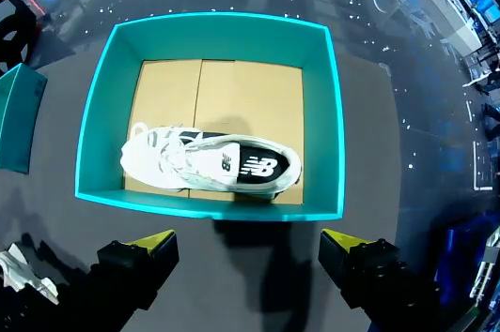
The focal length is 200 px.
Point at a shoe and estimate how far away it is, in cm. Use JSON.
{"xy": [170, 158], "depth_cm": 27.2}
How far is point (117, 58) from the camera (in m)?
0.267
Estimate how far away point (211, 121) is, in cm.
36.4
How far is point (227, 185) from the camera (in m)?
0.260
